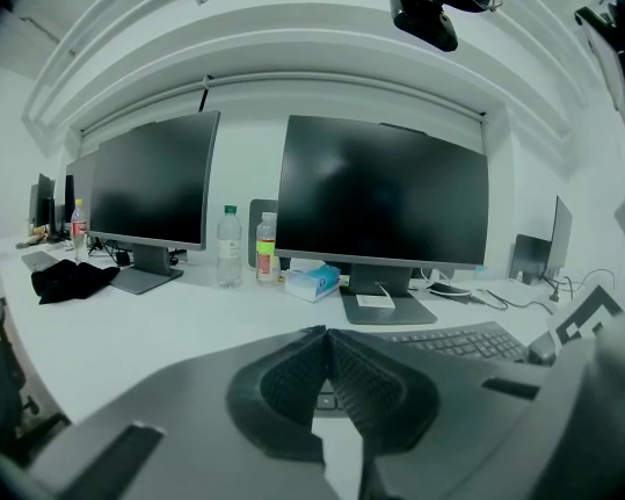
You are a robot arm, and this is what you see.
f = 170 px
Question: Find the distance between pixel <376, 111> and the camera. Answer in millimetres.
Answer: 718 mm.

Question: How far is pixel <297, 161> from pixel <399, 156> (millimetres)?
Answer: 221 mm.

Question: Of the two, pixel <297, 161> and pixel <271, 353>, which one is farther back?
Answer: Pixel <297, 161>.

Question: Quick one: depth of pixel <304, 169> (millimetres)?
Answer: 340 mm.

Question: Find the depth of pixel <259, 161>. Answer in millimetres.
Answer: 787 mm.

